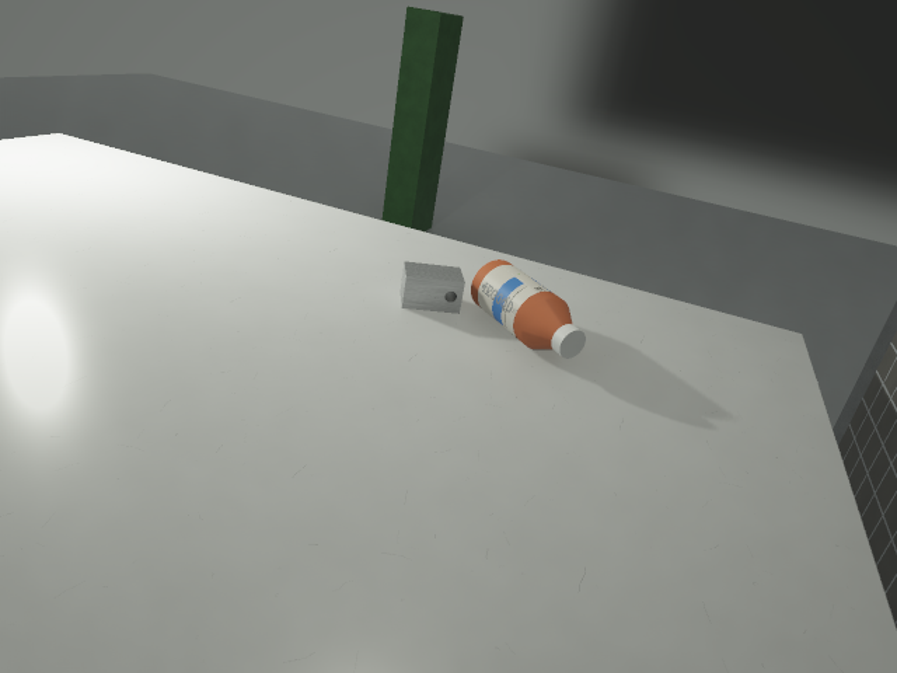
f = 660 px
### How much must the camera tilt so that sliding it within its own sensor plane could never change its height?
64 deg

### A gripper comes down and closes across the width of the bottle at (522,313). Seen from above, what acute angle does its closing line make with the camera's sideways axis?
33 deg

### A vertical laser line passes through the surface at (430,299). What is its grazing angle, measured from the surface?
0 deg

